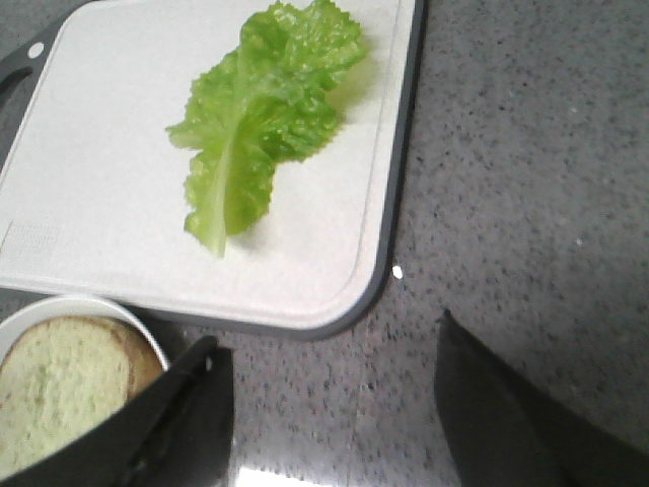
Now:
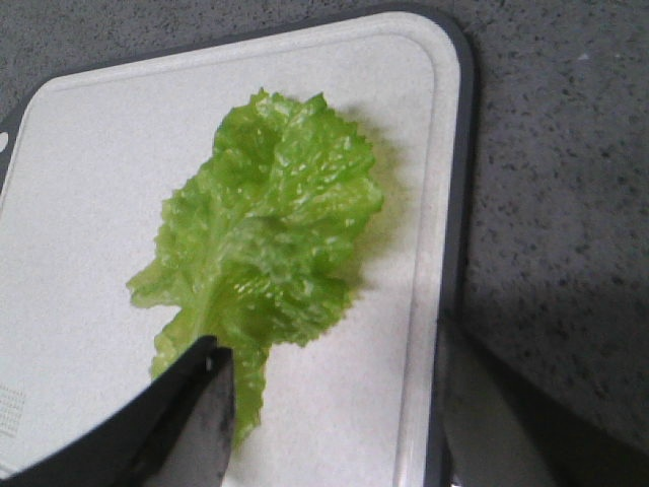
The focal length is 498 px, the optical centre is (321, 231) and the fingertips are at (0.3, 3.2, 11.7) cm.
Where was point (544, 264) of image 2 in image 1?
[460, 103]
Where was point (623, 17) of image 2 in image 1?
out of view
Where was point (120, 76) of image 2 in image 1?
[153, 0]
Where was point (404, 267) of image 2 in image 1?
[373, 108]
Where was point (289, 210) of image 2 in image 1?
[299, 66]
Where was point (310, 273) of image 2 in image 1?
[317, 94]
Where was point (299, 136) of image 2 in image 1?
[309, 19]
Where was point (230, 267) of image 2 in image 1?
[254, 105]
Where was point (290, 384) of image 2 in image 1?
[291, 185]
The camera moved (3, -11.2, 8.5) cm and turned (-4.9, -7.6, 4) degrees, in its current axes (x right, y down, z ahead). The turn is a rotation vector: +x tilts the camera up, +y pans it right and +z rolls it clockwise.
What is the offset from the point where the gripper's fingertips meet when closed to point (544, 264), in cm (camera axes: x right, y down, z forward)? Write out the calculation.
In image 1: (460, 103)
Lens distortion: small
Corrected for the turn = (460, 103) rotated by (4.9, 7.6, -4) degrees = (528, 36)
Disparity in y = 36 - 264 = -228 px
Pixels from centre = 36 - 231 = -195 px
Depth = (focal length * move down - pixels from centre * move ahead) / disparity = (498 * (-11.2) - (-195) * 8.5) / (-228) = (-5577.6 - (-1657.5)) / (-228) = -3920.1 / (-228) = 17.2 cm
Right of the camera = (x - centre x) * depth / focal length = (544 - 321) * 17.2 / 498 = 7.7 cm
Down from the camera = (y - centre y) * depth / focal length = (264 - 231) * 17.2 / 498 = 1.1 cm
Offset = (right, down, depth) - fingertips = (7.7, 1.1, 17.2) - (0.3, 3.2, 11.7) = (7.4, -2.1, 5.5) cm
Between the fingers? no
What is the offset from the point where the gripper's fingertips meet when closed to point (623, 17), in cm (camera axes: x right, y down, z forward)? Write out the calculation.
In image 1: out of view, so can't triangulate
Depth by eye ≈ 18.4 cm
Right of the camera ≈ 11.0 cm
Down from the camera ≈ -7.8 cm
Offset = (right, down, depth) - fingertips = (11.0, -7.8, 18.4) - (0.3, 3.2, 11.7) = (10.7, -11.0, 6.7) cm
Between the fingers? no
